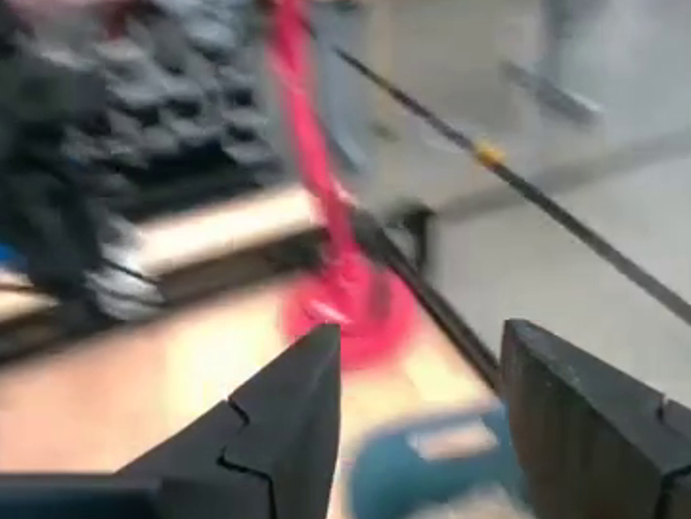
Input: Which is at less depth: the surface at 201,270 or the surface at 443,161?
Output: The surface at 201,270
Input: What's the camera's distance to the surface at 678,286?
Output: 6.4 feet
Input: What distance separates the surface at 289,416 from the camera?
Output: 0.2 feet
Input: Give the depth of the surface at 479,112 relative to the camera.
Output: 10.0 feet
Input: Okay, how far behind the surface at 280,378 does the surface at 680,330 sit?
Output: 5.6 feet
